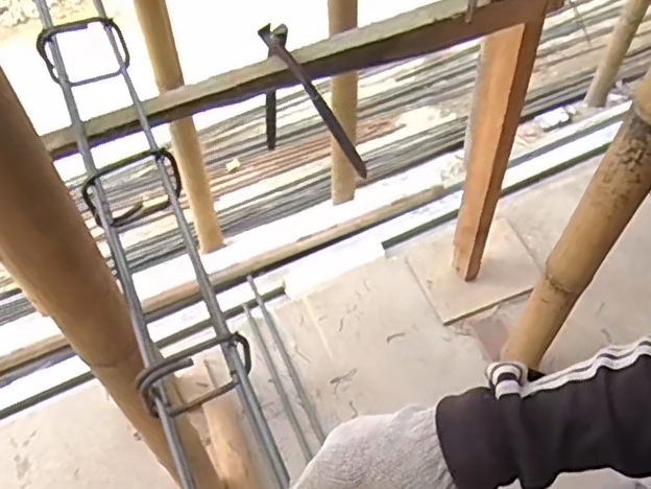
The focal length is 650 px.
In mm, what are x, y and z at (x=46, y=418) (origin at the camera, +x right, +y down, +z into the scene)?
(-684, 426, 1586)

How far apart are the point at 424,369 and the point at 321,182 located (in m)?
1.072

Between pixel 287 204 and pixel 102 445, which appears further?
pixel 287 204

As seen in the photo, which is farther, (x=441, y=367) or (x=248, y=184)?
(x=248, y=184)

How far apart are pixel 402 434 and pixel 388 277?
1415mm

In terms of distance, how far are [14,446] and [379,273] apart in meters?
1.021

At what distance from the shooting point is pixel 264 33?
0.825 meters

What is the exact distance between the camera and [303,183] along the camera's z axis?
2.557m

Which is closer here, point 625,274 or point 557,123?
point 625,274

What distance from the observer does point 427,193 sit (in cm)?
230.9

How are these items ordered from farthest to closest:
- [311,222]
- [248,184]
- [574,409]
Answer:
[248,184], [311,222], [574,409]

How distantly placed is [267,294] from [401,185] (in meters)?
0.635

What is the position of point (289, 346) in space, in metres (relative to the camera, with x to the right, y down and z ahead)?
(-0.094, 0.266, 1.690)

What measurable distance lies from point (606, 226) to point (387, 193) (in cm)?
127.6

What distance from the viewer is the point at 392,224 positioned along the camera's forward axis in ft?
7.157

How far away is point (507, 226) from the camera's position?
1.874 metres

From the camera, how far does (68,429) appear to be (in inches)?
62.15

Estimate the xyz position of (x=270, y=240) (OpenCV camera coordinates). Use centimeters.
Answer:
(-19.2, -1.3, 226.5)

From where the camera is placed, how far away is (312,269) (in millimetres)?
2118

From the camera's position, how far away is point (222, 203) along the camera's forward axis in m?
2.436

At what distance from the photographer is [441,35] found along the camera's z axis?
0.884m

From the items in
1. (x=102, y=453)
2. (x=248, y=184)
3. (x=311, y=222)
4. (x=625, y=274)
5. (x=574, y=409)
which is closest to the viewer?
(x=574, y=409)

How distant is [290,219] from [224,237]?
25.5 centimetres
